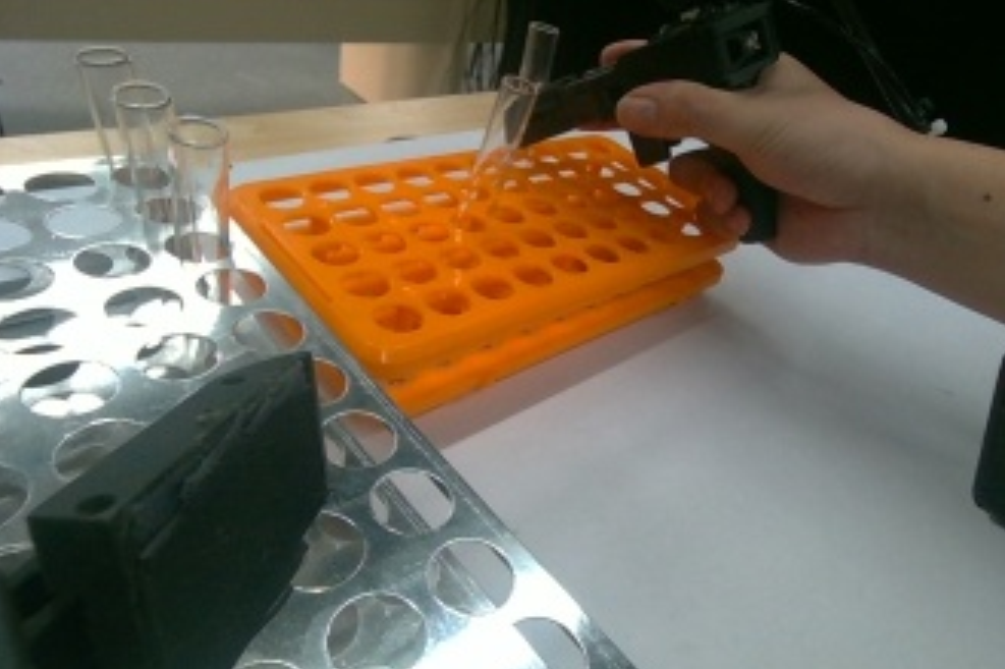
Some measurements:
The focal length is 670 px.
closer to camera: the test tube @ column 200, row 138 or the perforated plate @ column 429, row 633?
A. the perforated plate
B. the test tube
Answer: A
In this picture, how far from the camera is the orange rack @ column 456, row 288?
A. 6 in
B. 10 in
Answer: B
